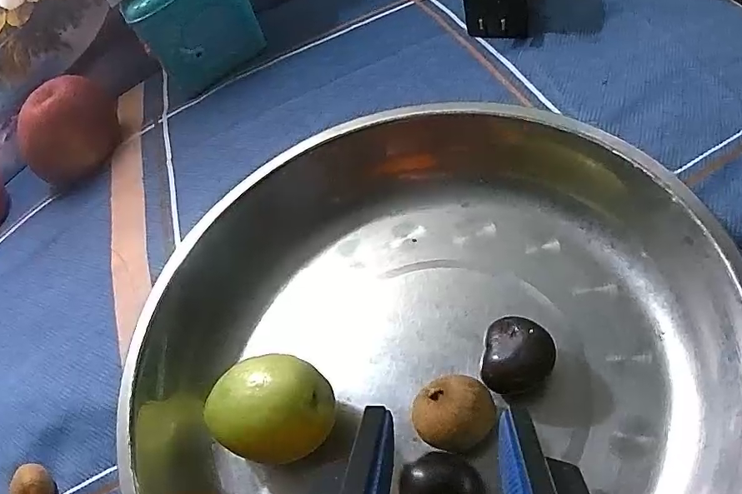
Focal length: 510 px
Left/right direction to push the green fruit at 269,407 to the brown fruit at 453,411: right.
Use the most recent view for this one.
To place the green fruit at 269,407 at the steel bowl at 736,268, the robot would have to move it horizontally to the right in the image.
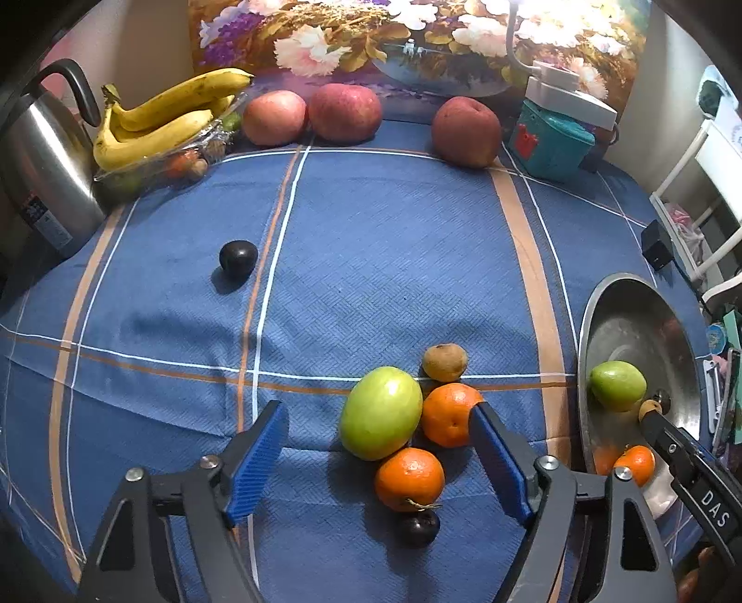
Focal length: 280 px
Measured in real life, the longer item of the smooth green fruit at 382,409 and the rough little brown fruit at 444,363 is the smooth green fruit.
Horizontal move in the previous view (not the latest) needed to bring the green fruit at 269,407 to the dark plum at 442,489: right.
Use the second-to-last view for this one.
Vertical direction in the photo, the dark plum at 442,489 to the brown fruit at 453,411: up.
